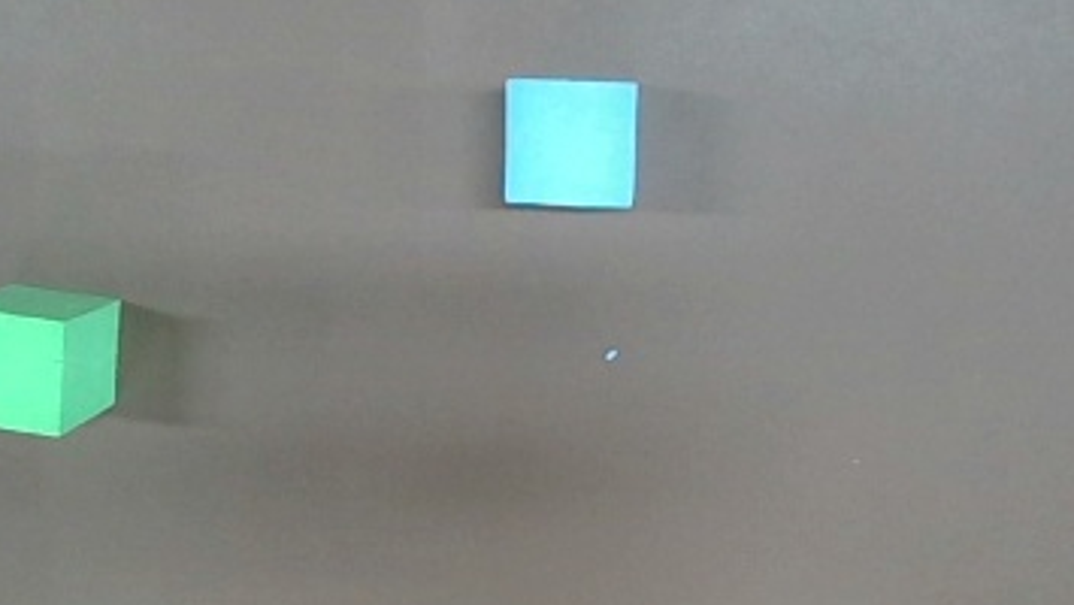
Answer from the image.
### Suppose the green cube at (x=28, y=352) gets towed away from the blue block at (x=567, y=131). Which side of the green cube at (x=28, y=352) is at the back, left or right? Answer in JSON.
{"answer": "right"}

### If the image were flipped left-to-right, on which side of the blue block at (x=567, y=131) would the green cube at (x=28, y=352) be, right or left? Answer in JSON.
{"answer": "right"}

